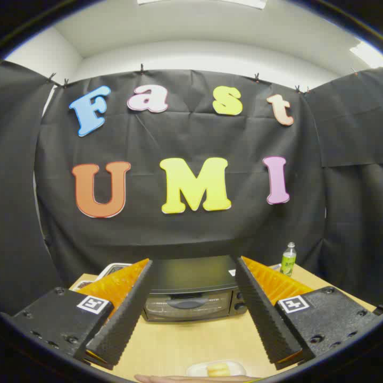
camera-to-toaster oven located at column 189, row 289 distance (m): 0.391
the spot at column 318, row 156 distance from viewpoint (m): 0.935
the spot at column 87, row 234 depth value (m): 0.739
